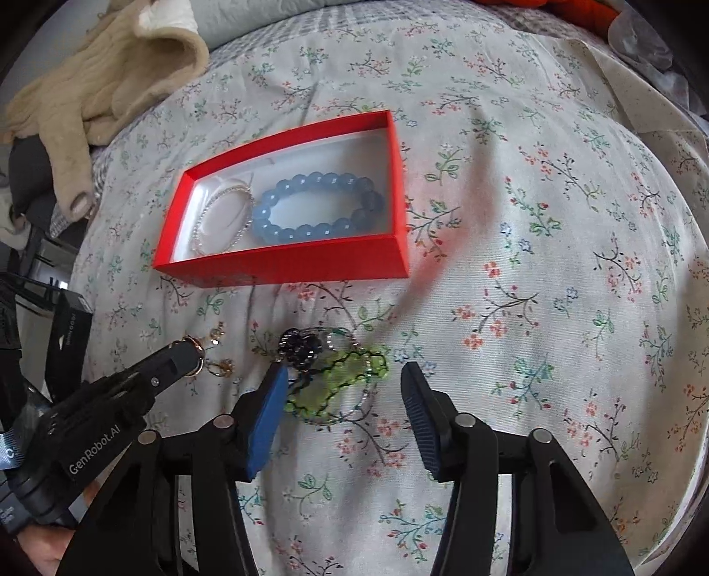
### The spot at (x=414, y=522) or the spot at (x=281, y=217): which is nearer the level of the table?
It's the spot at (x=414, y=522).

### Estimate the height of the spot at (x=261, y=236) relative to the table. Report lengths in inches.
It's 1.4 inches up.

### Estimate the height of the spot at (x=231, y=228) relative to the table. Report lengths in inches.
It's 1.2 inches up.

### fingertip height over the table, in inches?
The tips are 1.2 inches up.

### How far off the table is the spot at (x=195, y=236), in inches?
Its height is 1.2 inches.

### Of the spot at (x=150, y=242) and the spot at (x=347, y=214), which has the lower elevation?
The spot at (x=150, y=242) is lower.

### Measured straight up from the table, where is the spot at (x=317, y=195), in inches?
Its height is 1.5 inches.

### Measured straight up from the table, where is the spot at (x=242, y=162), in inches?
Its height is 1.7 inches.

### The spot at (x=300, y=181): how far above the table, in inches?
Its height is 1.7 inches.

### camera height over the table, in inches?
The camera is at 6.3 inches.

